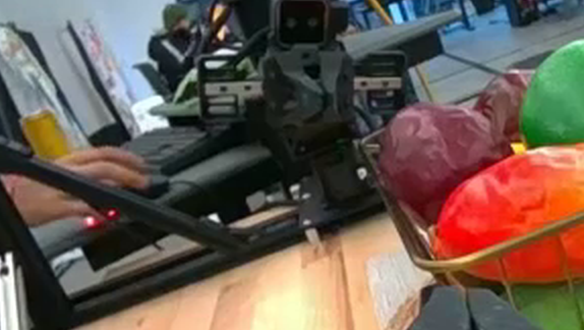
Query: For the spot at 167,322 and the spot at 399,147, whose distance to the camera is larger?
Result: the spot at 167,322
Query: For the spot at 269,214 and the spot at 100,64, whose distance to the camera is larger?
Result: the spot at 100,64
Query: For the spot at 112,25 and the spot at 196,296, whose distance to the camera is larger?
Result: the spot at 112,25
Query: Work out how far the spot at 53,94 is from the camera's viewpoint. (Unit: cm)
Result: 583.8 cm
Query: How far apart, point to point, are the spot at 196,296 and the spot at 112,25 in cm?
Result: 541.7 cm
